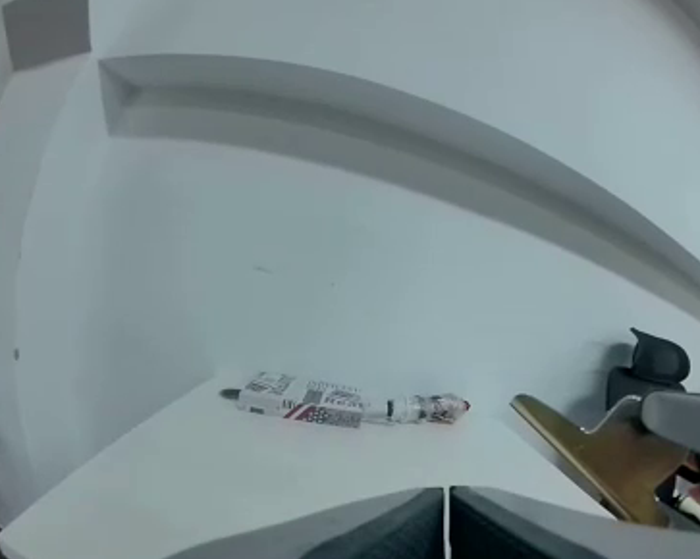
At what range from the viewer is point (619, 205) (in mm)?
618

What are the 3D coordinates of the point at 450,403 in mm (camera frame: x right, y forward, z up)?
(240, 647, -309)

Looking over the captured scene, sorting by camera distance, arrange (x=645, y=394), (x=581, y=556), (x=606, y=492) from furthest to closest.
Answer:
1. (x=645, y=394)
2. (x=606, y=492)
3. (x=581, y=556)

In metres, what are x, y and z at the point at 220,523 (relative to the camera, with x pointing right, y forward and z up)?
(-0.166, 0.262, -0.258)

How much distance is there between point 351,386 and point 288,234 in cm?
41.6

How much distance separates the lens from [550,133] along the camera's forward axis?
606 mm

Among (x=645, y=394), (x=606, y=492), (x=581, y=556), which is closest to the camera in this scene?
(x=581, y=556)

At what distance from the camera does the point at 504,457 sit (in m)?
0.474

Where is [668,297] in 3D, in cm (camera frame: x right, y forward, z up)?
(126.0, 73.1, -0.6)

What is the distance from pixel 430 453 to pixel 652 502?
0.453 meters

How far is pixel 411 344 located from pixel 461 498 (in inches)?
26.77

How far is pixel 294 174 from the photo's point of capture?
764mm

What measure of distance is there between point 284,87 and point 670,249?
1.328 m

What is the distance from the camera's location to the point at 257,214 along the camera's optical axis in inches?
29.89

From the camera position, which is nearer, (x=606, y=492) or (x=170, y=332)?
(x=606, y=492)

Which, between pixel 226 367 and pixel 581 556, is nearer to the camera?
pixel 581 556

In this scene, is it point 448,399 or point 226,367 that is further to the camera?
point 226,367

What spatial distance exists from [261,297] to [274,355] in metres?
0.147

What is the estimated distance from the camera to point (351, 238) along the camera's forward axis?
2.472ft

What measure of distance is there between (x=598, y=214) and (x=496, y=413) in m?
0.740

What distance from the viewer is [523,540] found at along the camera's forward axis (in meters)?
0.045

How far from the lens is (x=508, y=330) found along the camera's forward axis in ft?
2.410

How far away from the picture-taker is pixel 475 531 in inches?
2.53
